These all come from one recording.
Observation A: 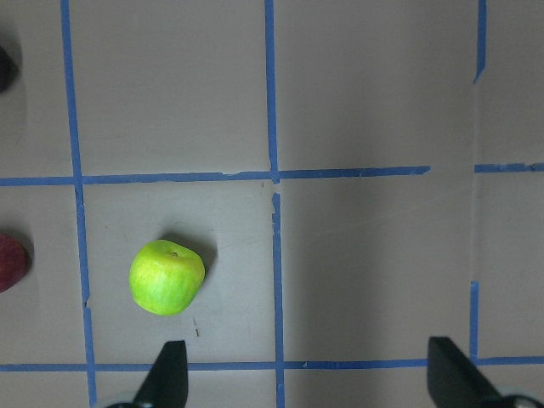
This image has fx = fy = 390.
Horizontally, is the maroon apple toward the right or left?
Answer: left
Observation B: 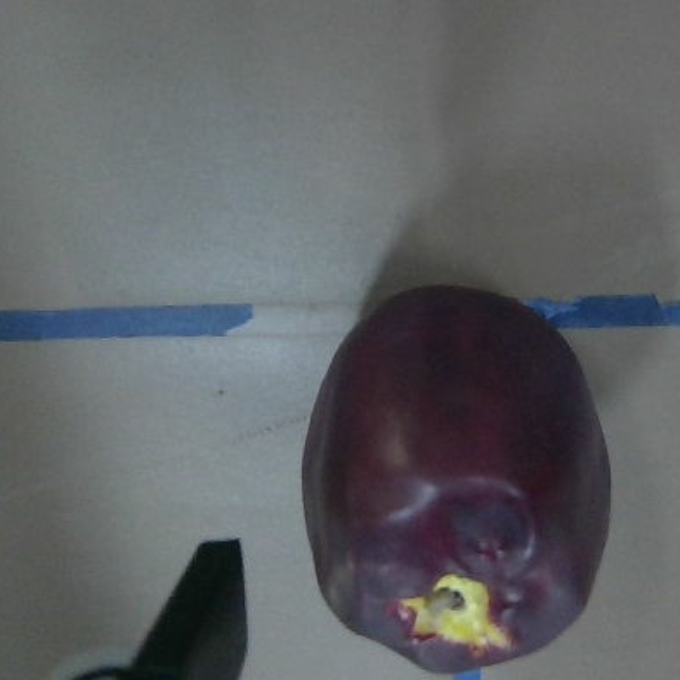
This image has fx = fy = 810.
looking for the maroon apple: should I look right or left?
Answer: right
